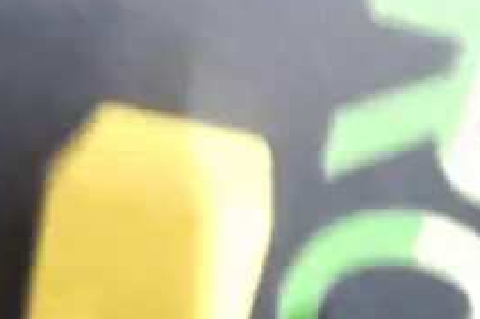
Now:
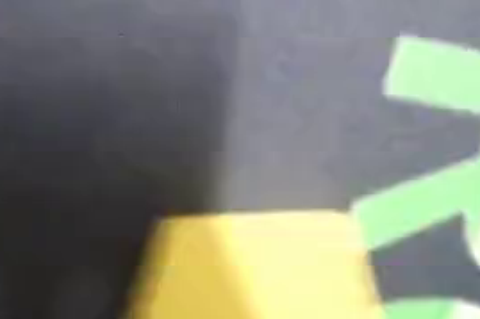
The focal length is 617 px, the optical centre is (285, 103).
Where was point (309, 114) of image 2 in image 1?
[296, 28]
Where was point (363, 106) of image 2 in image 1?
[343, 19]
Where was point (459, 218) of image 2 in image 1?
[431, 135]
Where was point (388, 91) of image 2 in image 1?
[368, 9]
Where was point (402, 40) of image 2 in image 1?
out of view
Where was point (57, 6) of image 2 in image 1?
out of view
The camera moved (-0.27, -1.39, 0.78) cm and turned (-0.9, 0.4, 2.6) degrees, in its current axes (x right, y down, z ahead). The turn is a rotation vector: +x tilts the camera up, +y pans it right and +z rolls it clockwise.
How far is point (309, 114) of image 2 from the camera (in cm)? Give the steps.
Same point in image 1: (296, 28)
Lens distortion: small
Without the rotation = (296, 28) rotated by (0.9, -0.4, -2.6) degrees = (288, 18)
Shift in y = 18 - 114 = -96 px
Pixels from centre = 18 - 103 = -85 px
Depth = (focal length * move down - pixels from centre * move ahead) / shift = (617 * (-1.39) - (-85) * 0.78) / (-96) = (-857.63 - (-66.3)) / (-96) = -791.33 / (-96) = 8.2 cm
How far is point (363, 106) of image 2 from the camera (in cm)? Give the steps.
Same point in image 1: (343, 19)
Lens distortion: small
Without the rotation = (343, 19) rotated by (0.9, -0.4, -2.6) degrees = (335, 7)
Shift in y = 7 - 106 = -99 px
Pixels from centre = 7 - 103 = -96 px
Depth = (focal length * move down - pixels from centre * move ahead) / shift = (617 * (-1.39) - (-96) * 0.78) / (-99) = (-857.63 - (-74.88)) / (-99) = -782.75 / (-99) = 7.9 cm
